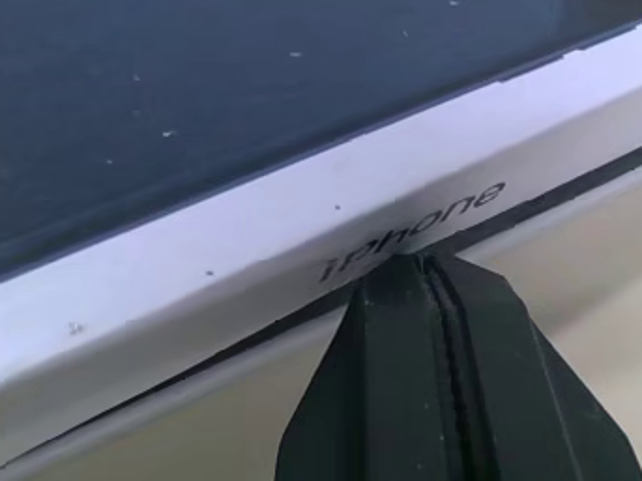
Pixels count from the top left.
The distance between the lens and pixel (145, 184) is 8cm.
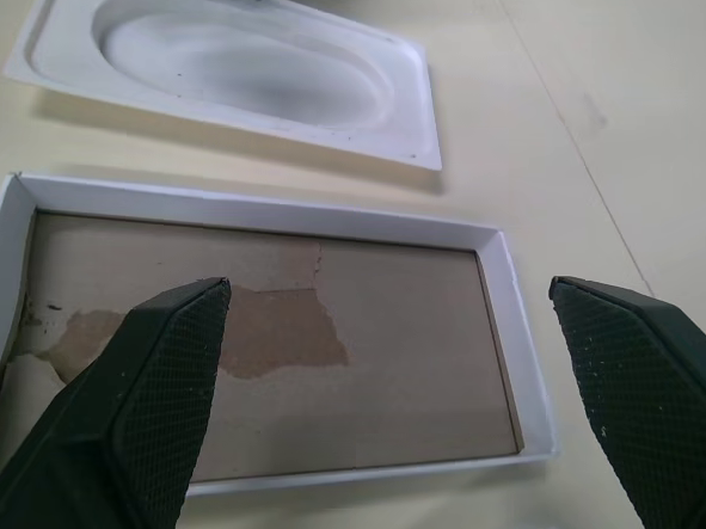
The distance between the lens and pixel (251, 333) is 16cm.
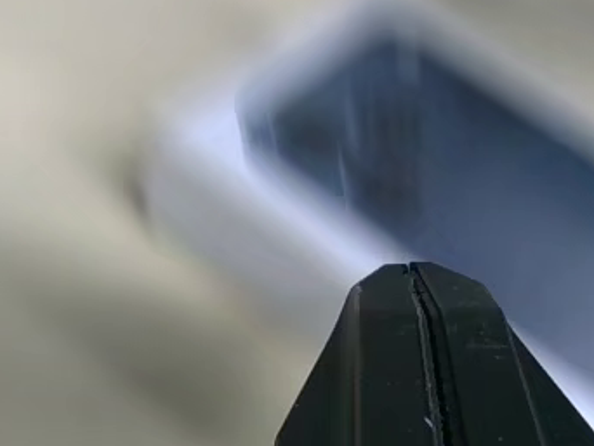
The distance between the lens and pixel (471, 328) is 7cm.
